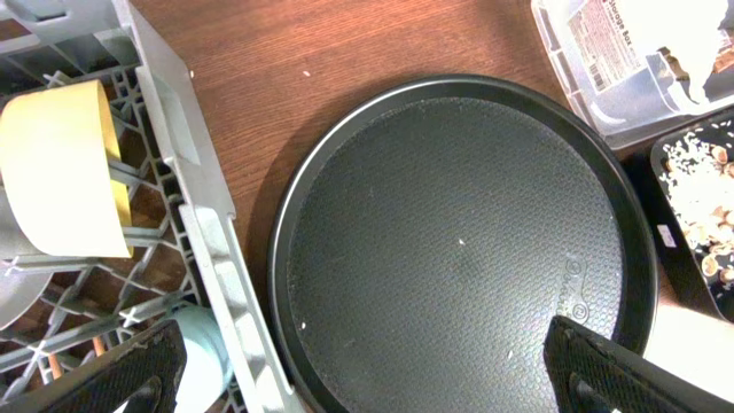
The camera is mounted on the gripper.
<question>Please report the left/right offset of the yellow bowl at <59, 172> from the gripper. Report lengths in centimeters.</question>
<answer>Left 16.4 centimeters.</answer>
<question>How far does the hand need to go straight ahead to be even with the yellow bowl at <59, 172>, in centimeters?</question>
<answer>About 11.4 centimeters.</answer>
